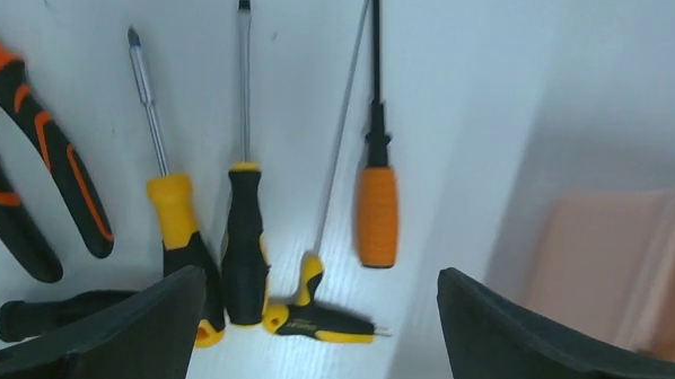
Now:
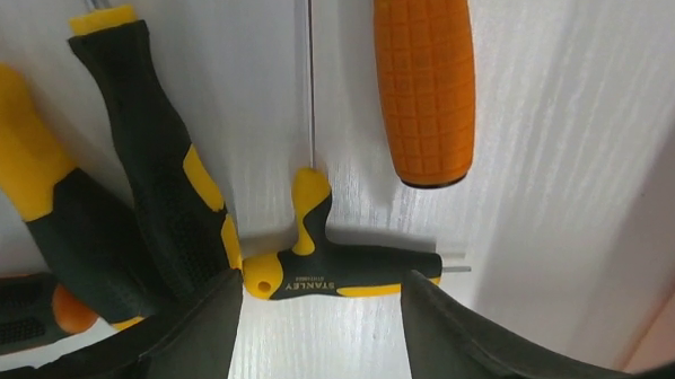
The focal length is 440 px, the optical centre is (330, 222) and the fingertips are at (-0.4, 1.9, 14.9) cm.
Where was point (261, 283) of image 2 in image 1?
[273, 319]
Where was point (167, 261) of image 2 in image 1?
[235, 287]
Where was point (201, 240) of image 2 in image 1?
[257, 278]
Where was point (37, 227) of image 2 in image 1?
[171, 254]
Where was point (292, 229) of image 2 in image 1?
[294, 295]
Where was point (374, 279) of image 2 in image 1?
[338, 328]
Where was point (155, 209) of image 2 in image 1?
[243, 255]
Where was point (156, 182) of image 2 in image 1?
[245, 243]
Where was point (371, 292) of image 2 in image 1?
[333, 338]
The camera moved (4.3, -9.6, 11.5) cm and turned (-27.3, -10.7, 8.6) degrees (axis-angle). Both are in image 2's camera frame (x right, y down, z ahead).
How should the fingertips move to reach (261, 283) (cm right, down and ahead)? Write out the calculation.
Same point in image 1: (273, 319)
Lens distortion: small
With the camera's turn undone = (273, 319) rotated by (27.3, 10.7, -8.6) degrees = (356, 107)
Shift in y = 107 − 283 = -176 px
Pixels from centre = 107 − 222 = -115 px
Depth = (focal length × move down − pixels from centre × move ahead) ÷ shift = (440 × (-9.6) − (-115) × 11.5) ÷ (-176) = (-4224 − (-1322.5)) ÷ (-176) = -2901.5 ÷ (-176) = 16.5 cm
Right of the camera = (x − centre x) × depth ÷ focal length = (261 − 330) × 16.5 ÷ 440 = -2.6 cm
Down from the camera = (y − centre y) × depth ÷ focal length = (283 − 222) × 16.5 ÷ 440 = 2.3 cm
From the fingertips = (right, down, depth) − fingertips = (-2.6, 2.3, 16.5) − (-0.4, 1.9, 14.9) = (-2.2, 0.4, 1.6) cm
Between the fingers? maybe
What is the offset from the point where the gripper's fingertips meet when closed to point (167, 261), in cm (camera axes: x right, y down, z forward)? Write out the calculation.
Same point in image 1: (235, 287)
Lens distortion: small
With the camera's turn undone = (235, 287) rotated by (27.3, 10.7, -8.6) degrees = (312, 80)
Shift in y = 80 − 261 = -181 px
Pixels from centre = 80 − 222 = -142 px
Depth = (focal length × move down − pixels from centre × move ahead) ÷ shift = (440 × (-9.6) − (-142) × 11.5) ÷ (-181) = (-4224 − (-1633)) ÷ (-181) = -2591 ÷ (-181) = 14.3 cm
Right of the camera = (x − centre x) × depth ÷ focal length = (167 − 330) × 14.3 ÷ 440 = -5.3 cm
Down from the camera = (y − centre y) × depth ÷ focal length = (261 − 222) × 14.3 ÷ 440 = 1.3 cm
From the fingertips = (right, down, depth) − fingertips = (-5.3, 1.3, 14.3) − (-0.4, 1.9, 14.9) = (-4.9, -0.6, -0.6) cm
Between the fingers? maybe
